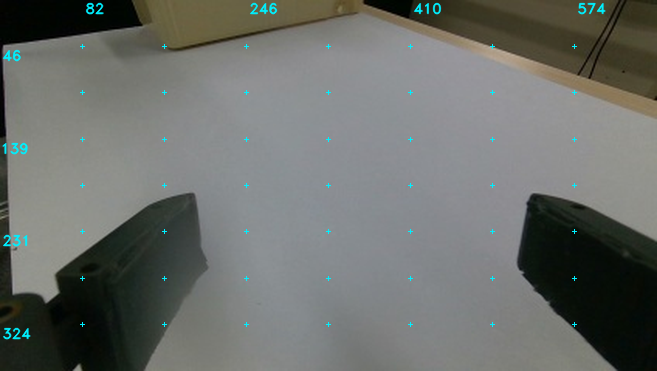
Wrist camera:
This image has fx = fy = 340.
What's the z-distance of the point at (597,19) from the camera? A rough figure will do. 108 cm
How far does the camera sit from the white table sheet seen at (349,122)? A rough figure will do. 31 cm
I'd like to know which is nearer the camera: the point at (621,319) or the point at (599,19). the point at (621,319)
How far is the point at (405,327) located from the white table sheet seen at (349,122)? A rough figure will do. 19 cm
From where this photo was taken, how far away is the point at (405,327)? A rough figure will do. 17 cm
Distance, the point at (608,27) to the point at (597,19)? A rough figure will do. 4 cm
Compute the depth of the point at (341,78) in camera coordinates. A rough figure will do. 38 cm
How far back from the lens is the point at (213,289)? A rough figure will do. 18 cm
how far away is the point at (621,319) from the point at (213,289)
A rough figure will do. 17 cm
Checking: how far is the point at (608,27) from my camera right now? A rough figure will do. 107 cm
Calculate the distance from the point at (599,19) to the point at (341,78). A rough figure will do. 119 cm
